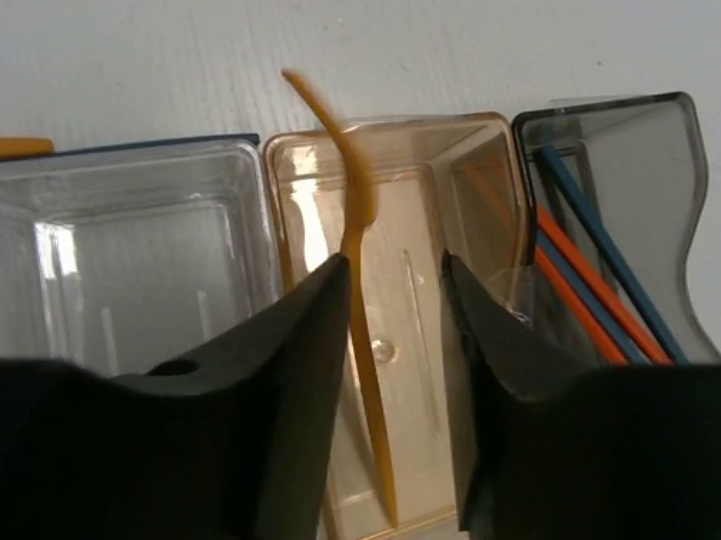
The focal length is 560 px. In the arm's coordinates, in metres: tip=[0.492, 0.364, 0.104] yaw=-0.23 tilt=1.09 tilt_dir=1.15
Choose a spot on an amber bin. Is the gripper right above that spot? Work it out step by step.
Amber bin: pixel (441, 169)
Spot straight below the gripper: (333, 277)
Offset right in the picture ≈ 0.045 m
Offset up in the picture ≈ 0.046 m
Picture right, in the arm's axes = (cos(yaw), sin(yaw)) = (cos(-0.23), sin(-0.23)) = (0.974, -0.228)
Picture up, in the arm's axes = (-sin(yaw), cos(yaw)) = (0.228, 0.974)
Move = offset right · picture right + offset up · picture up = 0.045 · (0.974, -0.228) + 0.046 · (0.228, 0.974) = (0.054, 0.035) m
Target = tip + move = (0.492, 0.364) + (0.054, 0.035) = (0.546, 0.399) m
Length of the move = √(0.054² + 0.035²) = 0.064 m
Lined up (within 0.02 m)? 0.064 ≥ 0.02, so no
